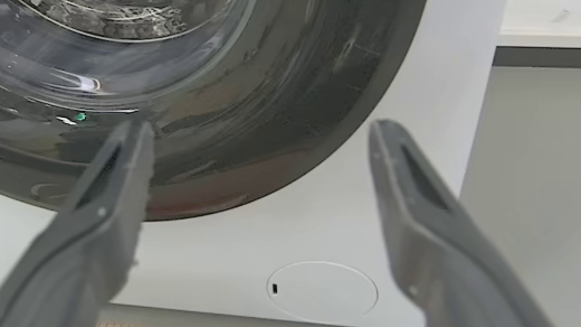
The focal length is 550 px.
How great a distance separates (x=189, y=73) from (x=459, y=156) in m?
0.224

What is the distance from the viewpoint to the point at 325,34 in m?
0.347

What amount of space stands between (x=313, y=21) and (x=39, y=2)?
0.251 meters

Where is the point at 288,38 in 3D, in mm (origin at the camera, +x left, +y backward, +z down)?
(2, -361, -83)

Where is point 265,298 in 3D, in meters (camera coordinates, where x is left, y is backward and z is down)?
(0.030, -0.623, 0.145)

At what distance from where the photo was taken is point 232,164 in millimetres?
430

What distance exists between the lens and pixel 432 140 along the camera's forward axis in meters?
0.446

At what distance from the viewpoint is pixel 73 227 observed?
87 millimetres

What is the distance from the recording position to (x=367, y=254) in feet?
1.812

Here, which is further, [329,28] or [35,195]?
[35,195]

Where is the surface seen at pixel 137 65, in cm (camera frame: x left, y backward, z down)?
(12.6, -44.2, -8.0)

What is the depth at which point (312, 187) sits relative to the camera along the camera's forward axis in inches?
19.56

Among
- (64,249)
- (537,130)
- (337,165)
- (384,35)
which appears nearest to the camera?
(64,249)

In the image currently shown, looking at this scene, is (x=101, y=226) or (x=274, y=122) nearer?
(x=101, y=226)

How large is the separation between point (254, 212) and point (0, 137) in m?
0.235

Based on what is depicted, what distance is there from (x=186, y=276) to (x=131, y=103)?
0.799ft

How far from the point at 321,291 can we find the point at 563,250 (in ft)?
1.149

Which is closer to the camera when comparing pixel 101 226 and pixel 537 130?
pixel 101 226

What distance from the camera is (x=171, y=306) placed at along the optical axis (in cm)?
65.4

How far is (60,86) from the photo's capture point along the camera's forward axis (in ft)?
1.478

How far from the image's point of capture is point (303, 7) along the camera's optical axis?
1.125 ft

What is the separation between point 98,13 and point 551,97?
0.825 m

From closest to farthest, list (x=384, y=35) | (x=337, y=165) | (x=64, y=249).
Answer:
1. (x=64, y=249)
2. (x=384, y=35)
3. (x=337, y=165)
